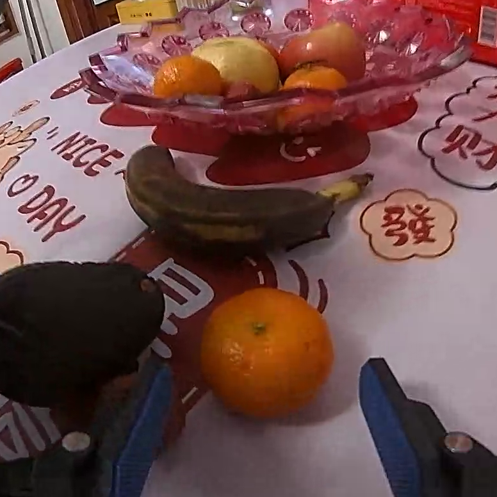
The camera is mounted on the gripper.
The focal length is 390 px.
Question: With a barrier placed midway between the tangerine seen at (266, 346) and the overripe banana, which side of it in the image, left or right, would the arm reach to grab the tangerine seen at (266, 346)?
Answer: right

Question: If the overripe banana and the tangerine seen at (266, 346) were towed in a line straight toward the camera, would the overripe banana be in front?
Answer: no

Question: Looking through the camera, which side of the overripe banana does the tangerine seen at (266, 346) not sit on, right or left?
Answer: left

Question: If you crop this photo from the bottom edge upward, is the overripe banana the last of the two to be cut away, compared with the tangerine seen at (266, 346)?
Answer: yes

